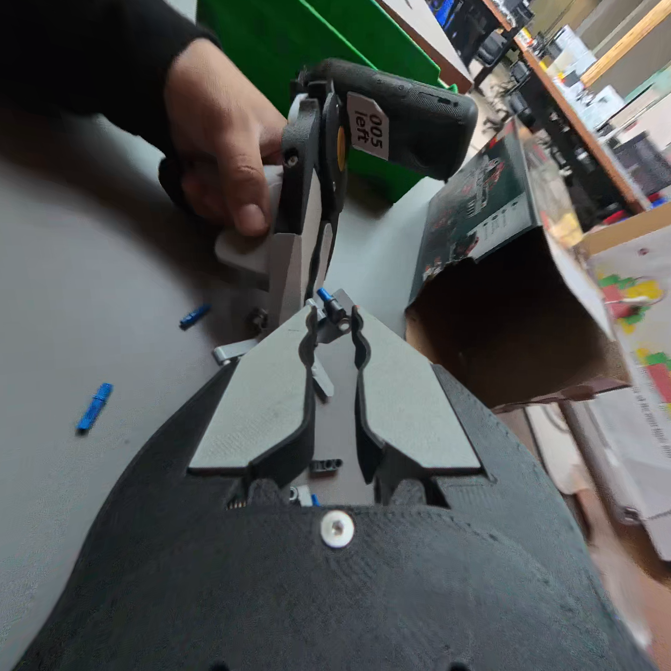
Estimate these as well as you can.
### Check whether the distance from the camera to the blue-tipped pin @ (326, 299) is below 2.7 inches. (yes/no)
No

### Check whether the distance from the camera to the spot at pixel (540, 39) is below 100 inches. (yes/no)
No

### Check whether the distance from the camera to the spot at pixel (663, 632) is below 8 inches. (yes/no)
No

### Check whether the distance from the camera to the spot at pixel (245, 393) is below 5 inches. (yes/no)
Yes

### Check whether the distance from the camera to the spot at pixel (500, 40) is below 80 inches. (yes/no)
No

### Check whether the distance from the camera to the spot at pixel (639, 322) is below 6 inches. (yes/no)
No

